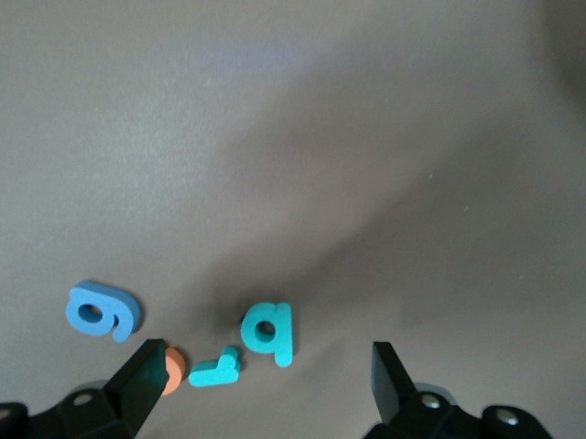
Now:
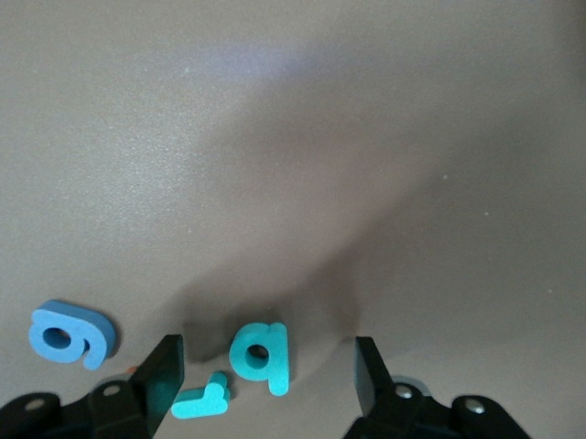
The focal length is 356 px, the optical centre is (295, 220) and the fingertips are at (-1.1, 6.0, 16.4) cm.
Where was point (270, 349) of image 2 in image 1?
[276, 325]
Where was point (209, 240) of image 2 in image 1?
[224, 230]
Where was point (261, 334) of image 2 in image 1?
[269, 312]
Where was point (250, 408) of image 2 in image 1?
[258, 378]
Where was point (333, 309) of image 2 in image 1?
[333, 291]
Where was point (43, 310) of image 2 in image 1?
[79, 288]
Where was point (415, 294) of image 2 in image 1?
[404, 279]
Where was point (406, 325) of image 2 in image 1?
[397, 306]
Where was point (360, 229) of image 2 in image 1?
[357, 221]
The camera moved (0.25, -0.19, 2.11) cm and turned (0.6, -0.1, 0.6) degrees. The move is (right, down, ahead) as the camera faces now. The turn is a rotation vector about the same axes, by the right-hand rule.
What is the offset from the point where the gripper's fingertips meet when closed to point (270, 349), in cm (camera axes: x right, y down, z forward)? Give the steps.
Match in image 1: (276, 325)
Lens distortion: small
Without the rotation = (276, 325) rotated by (-0.6, 0.1, -0.6) degrees = (278, 329)
Parallax in y = 329 − 349 = -20 px
Pixels from centre = 329 − 220 = 109 px
Depth = (focal length × move down − pixels from centre × move ahead) ÷ parallax = (356 × (-0.19) − 109 × 2.11) ÷ (-20) = (-67.64 − 229.99) ÷ (-20) = -297.63 ÷ (-20) = 14.9 cm
Right of the camera = (x − centre x) × depth ÷ focal length = (270 − 295) × 14.9 ÷ 356 = -1.0 cm
Down from the camera = (y − centre y) × depth ÷ focal length = (349 − 220) × 14.9 ÷ 356 = 5.4 cm
From the fingertips = (right, down, depth) − fingertips = (-1.0, 5.4, 14.9) − (-1.1, 6.0, 16.4) = (0.1, -0.6, -1.5) cm
Between the fingers? yes
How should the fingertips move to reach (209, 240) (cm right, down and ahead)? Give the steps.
Match in image 1: (224, 230)
Lens distortion: small
Without the rotation = (224, 230) rotated by (-0.6, 0.1, -0.6) degrees = (225, 234)
Parallax in x = 225 − 209 = 16 px
Pixels from centre = 225 − 295 = -70 px
Depth = (focal length × move right − pixels from centre × move ahead) ÷ parallax = (356 × 0.25 − (-70) × 2.11) ÷ 16 = (89 − (-147.7)) ÷ 16 = 236.7 ÷ 16 = 14.8 cm
Right of the camera = (x − centre x) × depth ÷ focal length = (209 − 295) × 14.8 ÷ 356 = -3.6 cm
Down from the camera = (y − centre y) × depth ÷ focal length = (240 − 220) × 14.8 ÷ 356 = 0.8 cm
From the fingertips = (right, down, depth) − fingertips = (-3.6, 0.8, 14.8) − (-1.1, 6.0, 16.4) = (-2.5, -5.2, -1.6) cm
Between the fingers? no
